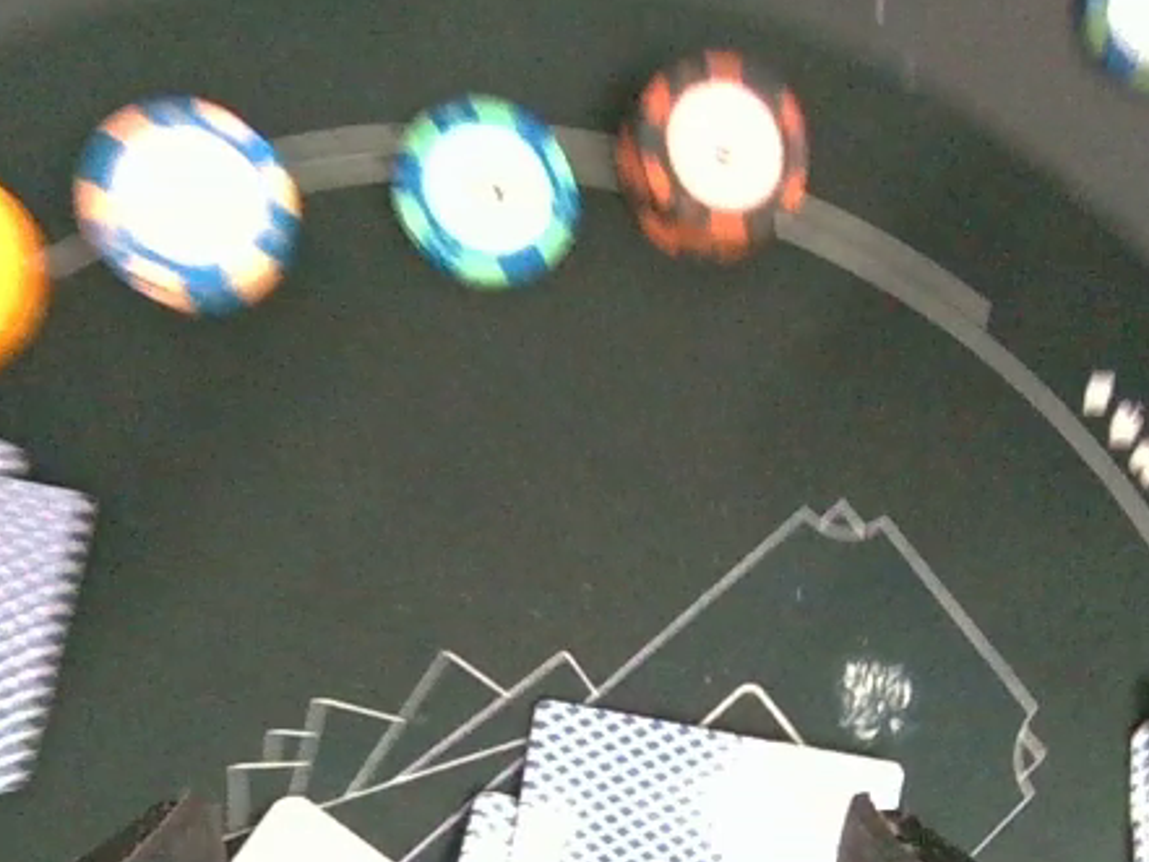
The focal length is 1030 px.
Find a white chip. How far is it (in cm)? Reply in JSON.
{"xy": [188, 201], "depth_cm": 21.1}
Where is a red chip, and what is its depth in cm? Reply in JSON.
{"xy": [717, 149], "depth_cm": 22.9}
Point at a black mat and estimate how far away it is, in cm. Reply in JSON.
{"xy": [472, 475], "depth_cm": 22.8}
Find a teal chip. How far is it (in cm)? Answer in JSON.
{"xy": [485, 188], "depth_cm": 22.9}
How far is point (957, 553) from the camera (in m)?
0.245
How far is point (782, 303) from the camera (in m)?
0.246
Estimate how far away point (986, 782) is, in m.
0.239
